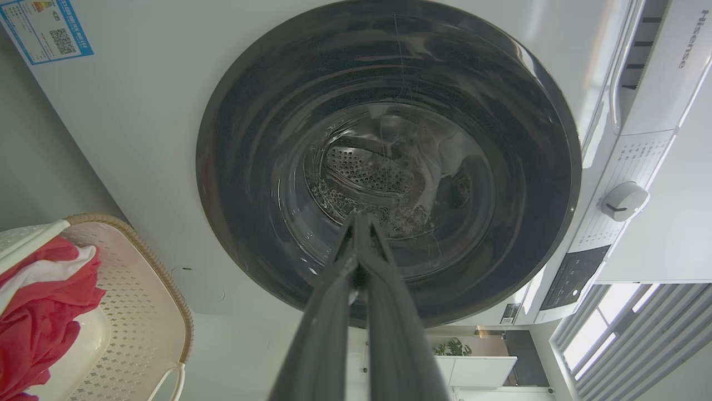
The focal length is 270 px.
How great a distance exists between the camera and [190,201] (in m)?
0.409

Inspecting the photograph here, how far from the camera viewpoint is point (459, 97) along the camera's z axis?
0.286 metres

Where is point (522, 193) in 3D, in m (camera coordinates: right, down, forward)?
(0.199, -0.023, 0.323)

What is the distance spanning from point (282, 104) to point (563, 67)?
30.0 centimetres

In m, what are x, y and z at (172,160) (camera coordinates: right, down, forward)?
(-0.259, -0.073, 0.373)

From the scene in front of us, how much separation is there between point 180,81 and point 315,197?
225 millimetres

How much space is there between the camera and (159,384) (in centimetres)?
42.1

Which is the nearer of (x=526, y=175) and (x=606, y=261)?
(x=526, y=175)

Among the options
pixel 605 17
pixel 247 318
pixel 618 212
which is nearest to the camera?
pixel 605 17

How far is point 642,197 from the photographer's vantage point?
1.130 feet

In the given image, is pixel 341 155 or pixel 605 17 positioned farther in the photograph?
pixel 341 155

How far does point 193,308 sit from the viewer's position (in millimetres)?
578

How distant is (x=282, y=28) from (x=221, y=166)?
17.8 centimetres

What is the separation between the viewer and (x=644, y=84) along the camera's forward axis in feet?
0.904

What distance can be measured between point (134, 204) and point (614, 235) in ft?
2.512

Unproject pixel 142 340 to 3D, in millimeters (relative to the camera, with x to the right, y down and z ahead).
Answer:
(-370, 222, 451)

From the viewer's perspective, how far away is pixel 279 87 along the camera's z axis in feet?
0.966

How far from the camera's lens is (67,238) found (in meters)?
0.337

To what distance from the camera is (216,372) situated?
2.425 ft

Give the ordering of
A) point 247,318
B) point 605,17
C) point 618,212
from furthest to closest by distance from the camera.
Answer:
1. point 247,318
2. point 618,212
3. point 605,17

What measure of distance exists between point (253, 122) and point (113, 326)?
44.1 cm

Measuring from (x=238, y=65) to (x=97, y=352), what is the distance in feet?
1.704

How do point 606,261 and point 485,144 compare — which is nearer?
point 485,144
